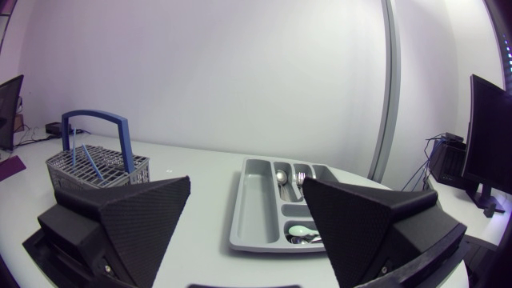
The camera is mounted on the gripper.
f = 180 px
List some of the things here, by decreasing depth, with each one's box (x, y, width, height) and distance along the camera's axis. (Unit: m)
- metal fork: [297, 172, 9, 25], 0.565 m
- metal spoon: [276, 170, 14, 31], 0.549 m
- gray cutlery tray: [230, 158, 108, 95], 0.364 m

